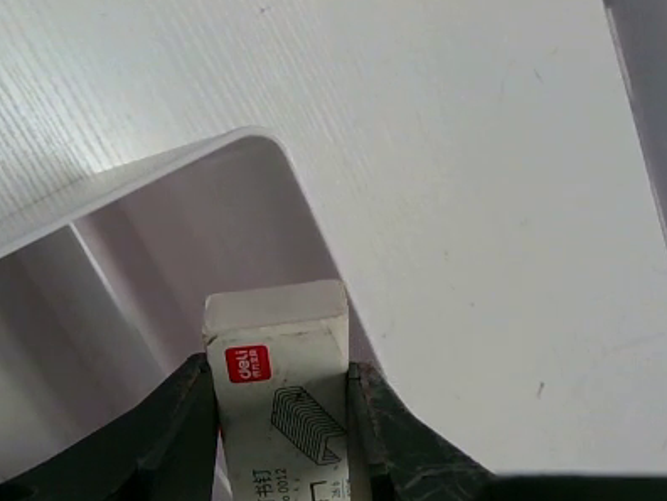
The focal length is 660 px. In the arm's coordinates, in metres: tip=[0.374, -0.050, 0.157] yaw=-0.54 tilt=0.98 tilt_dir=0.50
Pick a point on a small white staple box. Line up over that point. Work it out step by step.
Small white staple box: at (273, 329)
Where the gripper would land: (283, 372)
Error right in the image ≈ -0.011 m
Error up in the image ≈ 0.012 m
Image right, in the arm's axes = (cos(yaw), sin(yaw)) = (cos(-0.54), sin(-0.54)) = (0.858, -0.514)
Image up, in the arm's axes = (-sin(yaw), cos(yaw)) = (0.514, 0.858)
Move = error right * image right + error up * image up = -0.011 * (0.858, -0.514) + 0.012 * (0.514, 0.858) = (-0.003, 0.016) m
Goal = tip + move = (0.374, -0.050) + (-0.003, 0.016) = (0.371, -0.034) m
Distance to move = sqrt((-0.003)^2 + 0.016^2) = 0.016 m
Lined up already (within 0.02 m)? 0.016 < 0.02, so yes
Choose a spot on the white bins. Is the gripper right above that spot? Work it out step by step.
White bins: at (118, 191)
Where the gripper would land: (283, 372)
Error right in the image ≈ -0.027 m
Error up in the image ≈ 0.041 m
Image right, in the arm's axes = (cos(yaw), sin(yaw)) = (cos(-0.54), sin(-0.54)) = (0.858, -0.514)
Image up, in the arm's axes = (-sin(yaw), cos(yaw)) = (0.514, 0.858)
Move = error right * image right + error up * image up = -0.027 * (0.858, -0.514) + 0.041 * (0.514, 0.858) = (-0.002, 0.049) m
Goal = tip + move = (0.374, -0.050) + (-0.002, 0.049) = (0.372, -0.001) m
Distance to move = sqrt((-0.002)^2 + 0.049^2) = 0.049 m
Lined up (within 0.02 m)? 0.049 >= 0.02, so no
